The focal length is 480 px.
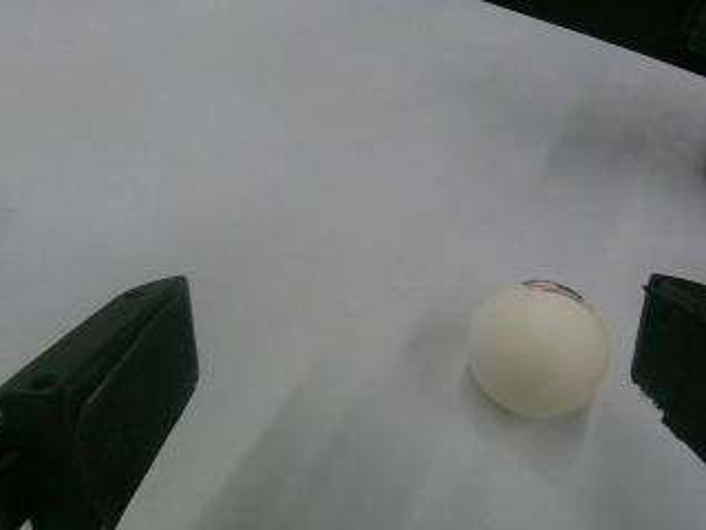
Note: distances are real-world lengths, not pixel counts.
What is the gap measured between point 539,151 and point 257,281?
0.178 meters

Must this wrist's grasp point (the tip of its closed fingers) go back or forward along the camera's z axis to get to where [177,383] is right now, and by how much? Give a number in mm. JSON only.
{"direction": "back", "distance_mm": 33}

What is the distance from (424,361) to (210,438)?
2.78 inches

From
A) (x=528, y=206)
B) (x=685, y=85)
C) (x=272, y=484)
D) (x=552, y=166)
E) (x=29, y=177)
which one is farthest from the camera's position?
(x=685, y=85)

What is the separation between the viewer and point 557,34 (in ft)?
1.284

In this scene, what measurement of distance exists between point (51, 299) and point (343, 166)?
0.130 meters

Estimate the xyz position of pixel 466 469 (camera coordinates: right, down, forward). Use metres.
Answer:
(0.033, 0.059, 0.136)

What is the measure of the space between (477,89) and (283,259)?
19.6 cm

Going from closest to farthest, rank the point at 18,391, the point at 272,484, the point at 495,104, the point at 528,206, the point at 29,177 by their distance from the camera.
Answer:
1. the point at 18,391
2. the point at 272,484
3. the point at 29,177
4. the point at 528,206
5. the point at 495,104

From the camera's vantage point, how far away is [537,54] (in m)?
0.357

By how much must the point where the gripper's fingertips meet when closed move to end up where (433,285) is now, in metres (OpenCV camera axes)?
(0.019, 0.000, 0.070)

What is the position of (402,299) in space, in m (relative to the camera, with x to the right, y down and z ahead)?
(0.018, 0.013, 0.177)

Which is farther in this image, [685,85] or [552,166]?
[685,85]

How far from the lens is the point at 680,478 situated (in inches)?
5.63

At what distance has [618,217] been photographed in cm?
23.0

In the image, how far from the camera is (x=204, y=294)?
0.166m

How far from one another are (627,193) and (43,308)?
0.264m

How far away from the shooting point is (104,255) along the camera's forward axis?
173 millimetres

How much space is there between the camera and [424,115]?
27.2 cm

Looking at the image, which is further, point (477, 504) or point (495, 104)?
point (495, 104)

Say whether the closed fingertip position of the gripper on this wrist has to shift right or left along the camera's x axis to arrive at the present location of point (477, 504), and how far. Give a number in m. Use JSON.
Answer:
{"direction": "right", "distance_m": 0.022}

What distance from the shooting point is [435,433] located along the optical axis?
0.468ft

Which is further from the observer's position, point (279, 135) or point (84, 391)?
point (279, 135)

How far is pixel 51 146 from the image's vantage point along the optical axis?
210 millimetres

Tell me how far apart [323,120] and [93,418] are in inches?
8.53

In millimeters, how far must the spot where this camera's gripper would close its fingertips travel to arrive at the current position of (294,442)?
56

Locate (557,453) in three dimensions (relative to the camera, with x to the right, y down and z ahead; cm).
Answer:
(6.2, 5.7, 14.3)
